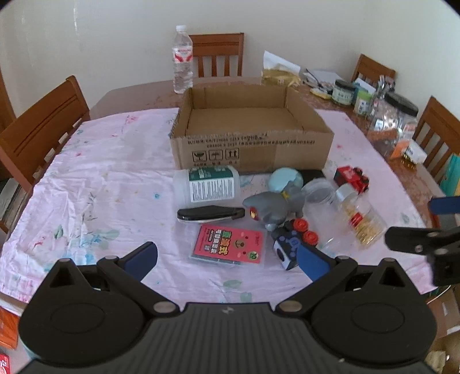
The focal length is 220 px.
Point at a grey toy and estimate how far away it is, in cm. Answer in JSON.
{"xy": [269, 206], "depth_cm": 25.0}
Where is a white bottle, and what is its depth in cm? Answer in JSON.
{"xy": [182, 48], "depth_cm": 50.0}
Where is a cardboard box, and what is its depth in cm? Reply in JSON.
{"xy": [261, 137], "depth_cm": 29.1}
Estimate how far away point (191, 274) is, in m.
0.229
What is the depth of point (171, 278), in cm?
22.5
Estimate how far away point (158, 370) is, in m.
0.034
